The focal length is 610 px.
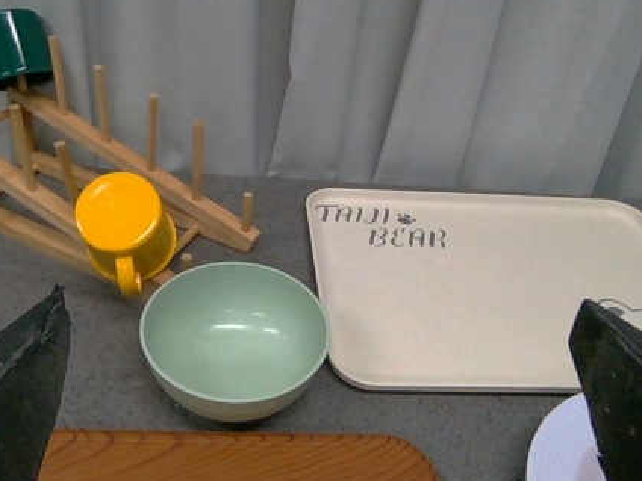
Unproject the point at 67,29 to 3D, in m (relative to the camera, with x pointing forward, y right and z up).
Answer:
(0.606, -0.269, 0.225)

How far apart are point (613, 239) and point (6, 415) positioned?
0.726m

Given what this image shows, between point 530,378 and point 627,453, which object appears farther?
point 530,378

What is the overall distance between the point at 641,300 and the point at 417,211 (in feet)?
0.771

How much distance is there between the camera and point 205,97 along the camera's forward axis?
2.139 ft

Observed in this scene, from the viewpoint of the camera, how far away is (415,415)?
1.538ft

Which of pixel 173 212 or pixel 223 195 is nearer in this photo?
pixel 173 212

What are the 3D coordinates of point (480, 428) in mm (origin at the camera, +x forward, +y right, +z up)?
(468, 117, -139)

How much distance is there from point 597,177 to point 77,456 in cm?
67.1

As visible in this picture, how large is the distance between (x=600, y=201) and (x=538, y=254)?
150mm

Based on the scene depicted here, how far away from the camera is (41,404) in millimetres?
86

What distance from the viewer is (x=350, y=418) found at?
458mm

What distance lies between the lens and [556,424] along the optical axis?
43.9cm

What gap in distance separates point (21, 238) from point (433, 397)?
406mm

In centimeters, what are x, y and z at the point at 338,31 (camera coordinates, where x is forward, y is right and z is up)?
(61.8, 1.8, 21.7)

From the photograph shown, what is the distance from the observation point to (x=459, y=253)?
0.646 m

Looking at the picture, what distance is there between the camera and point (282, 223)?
0.654m

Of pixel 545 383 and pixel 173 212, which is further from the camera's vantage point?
pixel 173 212

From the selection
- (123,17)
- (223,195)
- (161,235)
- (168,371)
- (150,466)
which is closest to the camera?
(150,466)

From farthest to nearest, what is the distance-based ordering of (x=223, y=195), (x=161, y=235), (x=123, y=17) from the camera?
(x=223, y=195) > (x=123, y=17) > (x=161, y=235)

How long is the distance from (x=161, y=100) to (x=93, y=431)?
14.96 inches

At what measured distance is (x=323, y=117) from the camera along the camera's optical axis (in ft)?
2.239

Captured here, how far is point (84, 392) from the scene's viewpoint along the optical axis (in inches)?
17.43
